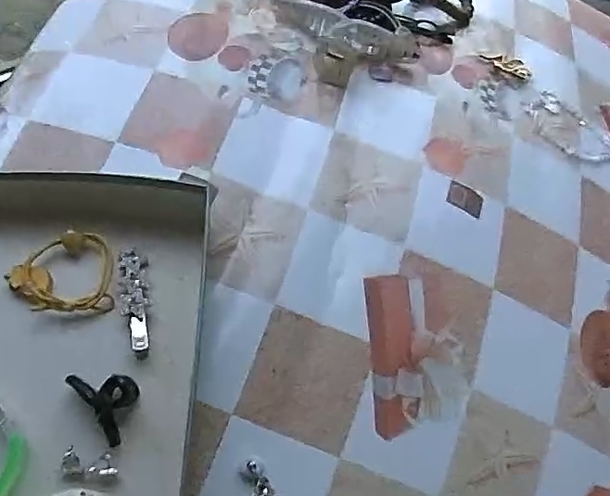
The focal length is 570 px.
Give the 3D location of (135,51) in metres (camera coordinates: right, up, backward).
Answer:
(-0.109, 0.145, -0.381)

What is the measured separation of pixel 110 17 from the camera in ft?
1.289

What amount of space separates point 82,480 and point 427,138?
31.3 cm

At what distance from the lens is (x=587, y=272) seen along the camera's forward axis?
37.8 centimetres

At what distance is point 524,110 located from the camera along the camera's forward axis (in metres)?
0.429

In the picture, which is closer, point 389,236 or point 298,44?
point 389,236

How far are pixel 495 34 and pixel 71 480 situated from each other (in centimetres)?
47.7

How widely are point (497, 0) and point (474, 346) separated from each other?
345 millimetres

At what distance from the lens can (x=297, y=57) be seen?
405mm

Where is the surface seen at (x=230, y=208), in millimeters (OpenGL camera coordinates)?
(-44, 24, -342)

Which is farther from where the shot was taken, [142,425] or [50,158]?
[50,158]

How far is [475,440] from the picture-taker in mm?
313

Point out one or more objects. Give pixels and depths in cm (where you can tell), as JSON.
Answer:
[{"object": "yellow cord tie", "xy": [63, 286]}, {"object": "grey tray", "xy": [178, 466], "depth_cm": 27.1}, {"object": "small silver earring", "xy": [259, 491], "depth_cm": 27.7}]

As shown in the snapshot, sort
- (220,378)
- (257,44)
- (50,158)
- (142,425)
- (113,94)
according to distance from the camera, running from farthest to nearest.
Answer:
(257,44), (113,94), (50,158), (220,378), (142,425)

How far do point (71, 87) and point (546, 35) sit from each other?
1.373 feet

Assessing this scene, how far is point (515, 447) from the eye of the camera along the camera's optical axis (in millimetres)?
316

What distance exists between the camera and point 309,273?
1.096ft

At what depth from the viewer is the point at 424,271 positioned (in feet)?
1.146
